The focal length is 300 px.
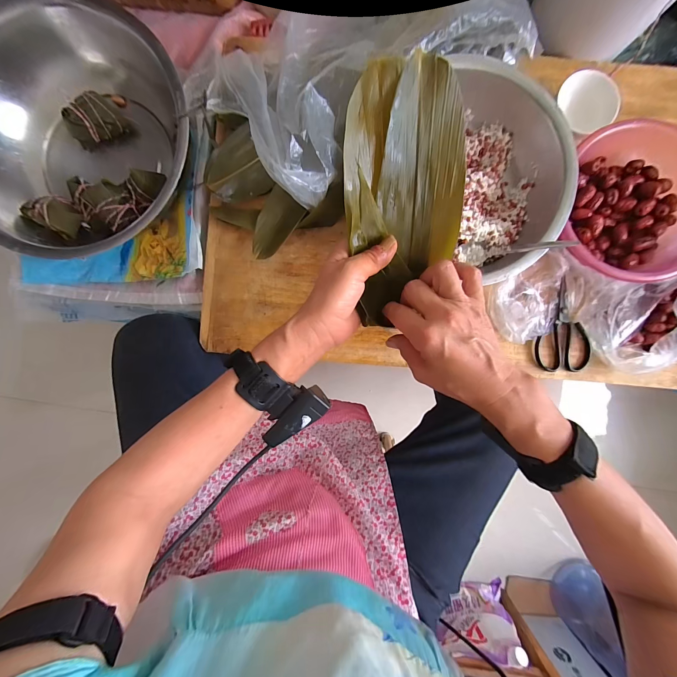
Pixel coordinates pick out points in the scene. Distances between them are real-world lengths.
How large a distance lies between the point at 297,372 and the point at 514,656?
845 millimetres

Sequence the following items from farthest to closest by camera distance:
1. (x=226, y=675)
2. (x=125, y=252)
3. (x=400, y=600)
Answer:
1. (x=125, y=252)
2. (x=400, y=600)
3. (x=226, y=675)

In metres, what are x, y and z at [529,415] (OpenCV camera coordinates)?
(0.159, 0.064, 0.245)

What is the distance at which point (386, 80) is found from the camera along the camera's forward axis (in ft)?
0.764

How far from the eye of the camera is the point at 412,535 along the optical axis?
14.79 inches

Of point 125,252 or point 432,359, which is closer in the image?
point 432,359

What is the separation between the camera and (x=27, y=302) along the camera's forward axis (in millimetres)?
548

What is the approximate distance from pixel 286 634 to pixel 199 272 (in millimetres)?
484

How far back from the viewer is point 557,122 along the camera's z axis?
411mm

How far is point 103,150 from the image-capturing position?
53.9 cm

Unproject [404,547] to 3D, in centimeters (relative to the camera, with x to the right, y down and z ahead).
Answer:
(8.2, 26.2, 37.0)

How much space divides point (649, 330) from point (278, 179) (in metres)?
0.629

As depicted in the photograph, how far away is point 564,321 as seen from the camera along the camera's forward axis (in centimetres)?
49.0

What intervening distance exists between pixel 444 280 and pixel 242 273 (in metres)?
0.350

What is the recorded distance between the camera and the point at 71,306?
1.739 ft

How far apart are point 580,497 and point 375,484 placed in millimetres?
231

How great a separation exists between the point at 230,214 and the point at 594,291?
1.980ft

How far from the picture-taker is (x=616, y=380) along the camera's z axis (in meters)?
0.497

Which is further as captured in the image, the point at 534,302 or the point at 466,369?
the point at 534,302

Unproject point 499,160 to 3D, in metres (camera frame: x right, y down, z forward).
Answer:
(0.260, -0.288, 0.477)

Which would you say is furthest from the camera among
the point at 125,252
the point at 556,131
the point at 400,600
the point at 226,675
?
the point at 125,252

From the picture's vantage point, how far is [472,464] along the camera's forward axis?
0.400m

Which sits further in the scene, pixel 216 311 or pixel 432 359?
pixel 216 311
